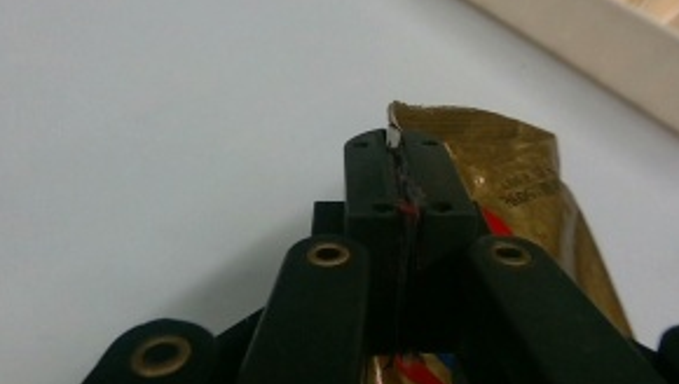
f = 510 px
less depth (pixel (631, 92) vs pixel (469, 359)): pixel (469, 359)
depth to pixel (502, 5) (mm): 280
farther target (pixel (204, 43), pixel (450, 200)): pixel (204, 43)
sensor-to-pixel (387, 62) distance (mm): 267
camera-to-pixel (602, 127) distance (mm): 254
